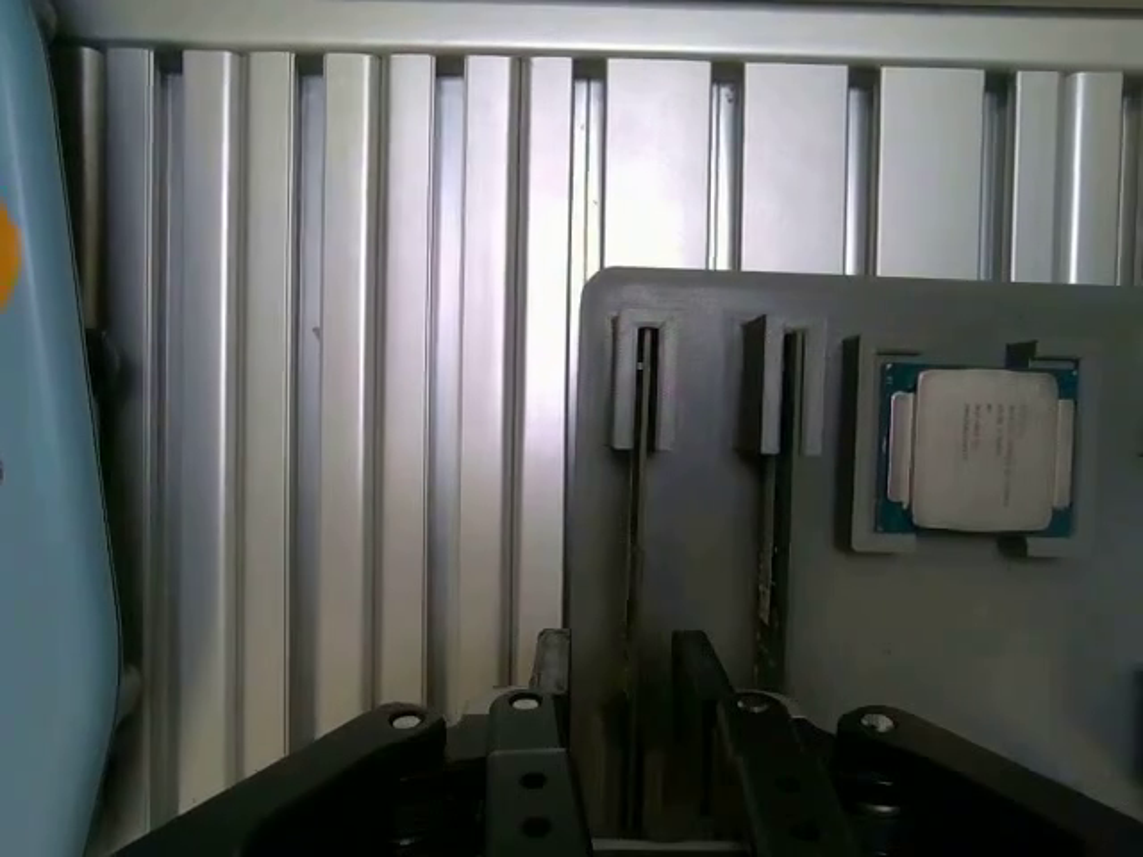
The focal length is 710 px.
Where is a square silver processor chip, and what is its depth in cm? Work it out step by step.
Location: (983, 420)
Edges: (980, 531), (986, 370)
Apparent size = sqrt((986 - 980)**2 + (531 - 370)**2) = 161 px
Physical size ~ 4.2 cm
Depth = focal length * physical size / apparent size = 710 * 4.2 / 161 = 18.5 cm
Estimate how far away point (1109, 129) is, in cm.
20.1
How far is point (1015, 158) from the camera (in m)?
0.201
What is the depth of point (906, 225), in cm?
20.0
